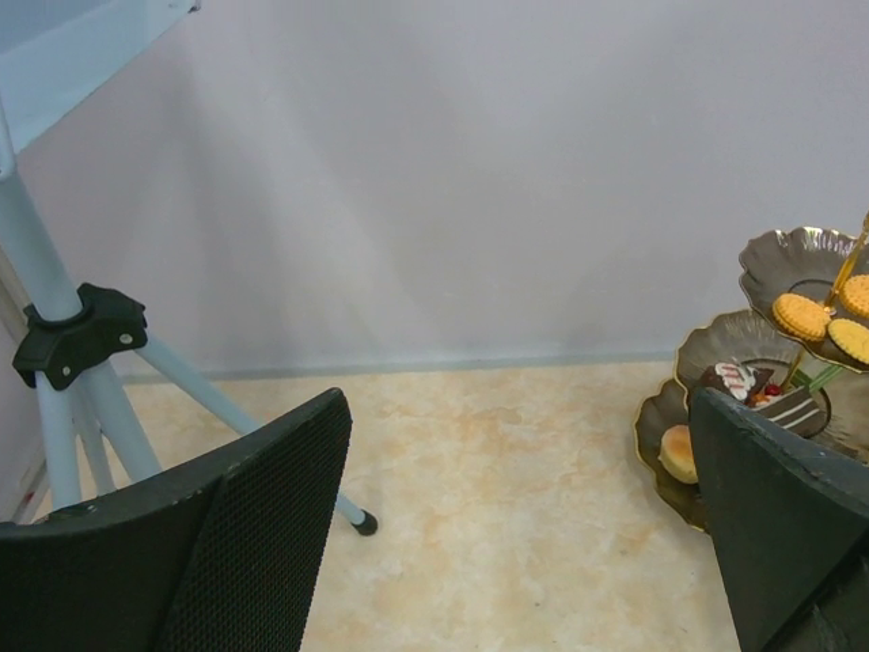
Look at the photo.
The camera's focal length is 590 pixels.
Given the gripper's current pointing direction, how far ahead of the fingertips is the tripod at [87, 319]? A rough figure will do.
12 centimetres

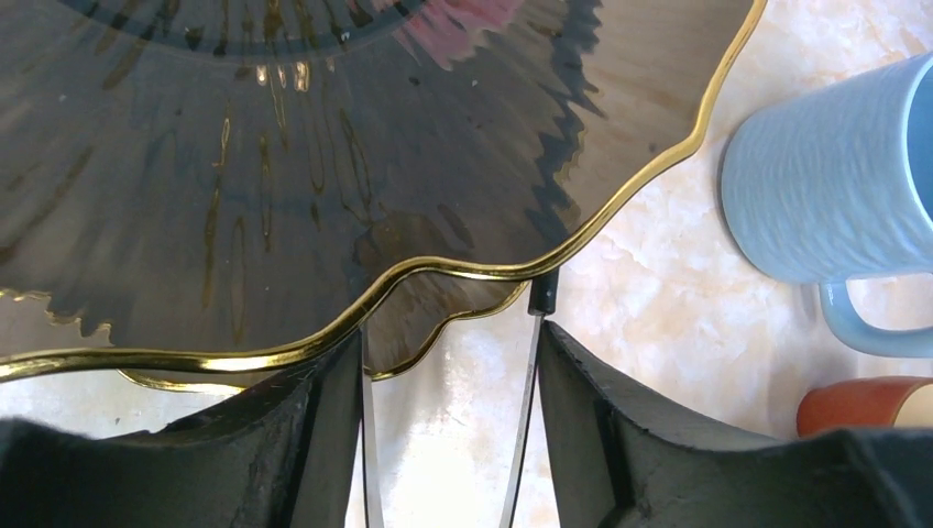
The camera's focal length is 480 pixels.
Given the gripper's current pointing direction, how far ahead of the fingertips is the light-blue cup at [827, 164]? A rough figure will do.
9 centimetres

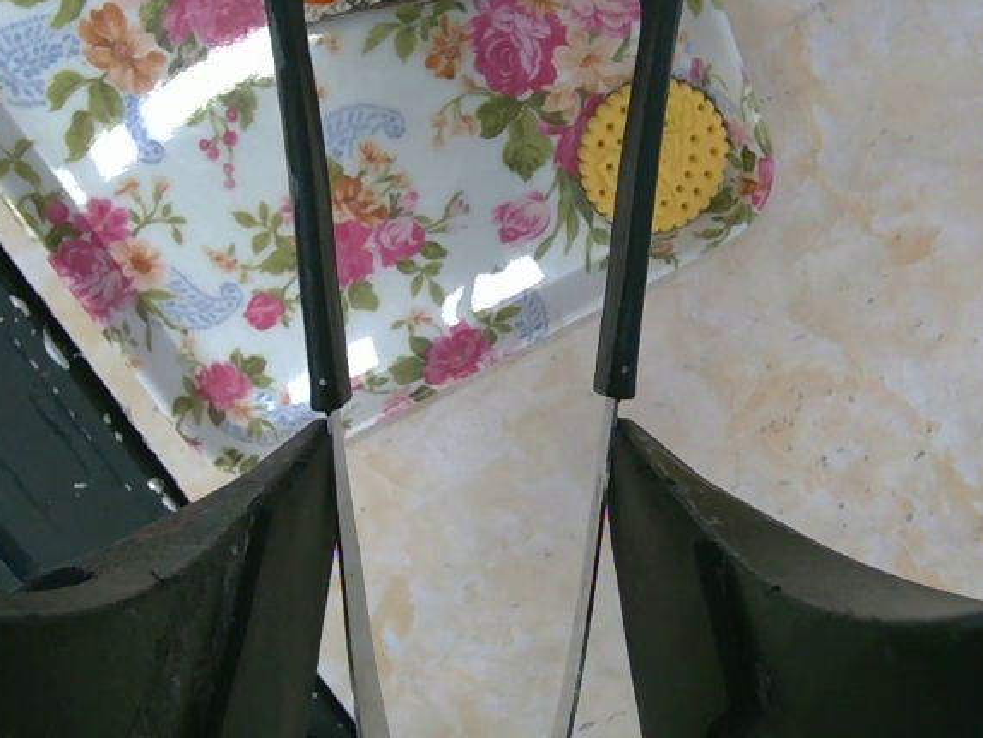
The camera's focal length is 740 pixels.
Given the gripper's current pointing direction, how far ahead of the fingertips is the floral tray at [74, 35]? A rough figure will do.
12 centimetres

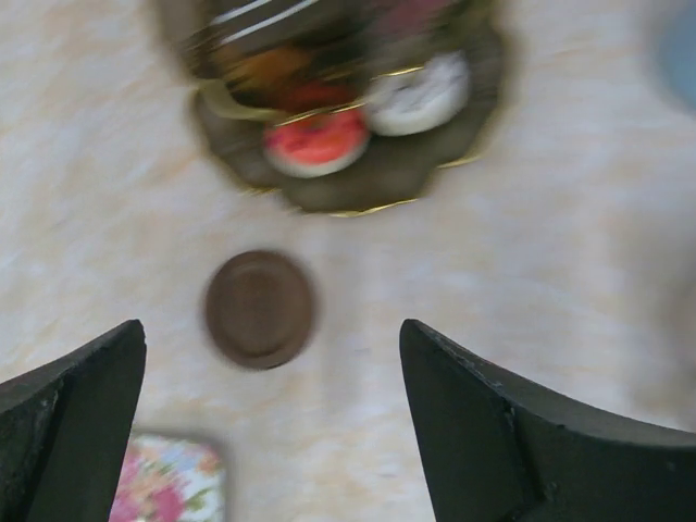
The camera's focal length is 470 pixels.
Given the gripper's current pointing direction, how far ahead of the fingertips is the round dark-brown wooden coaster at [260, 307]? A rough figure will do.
12 centimetres

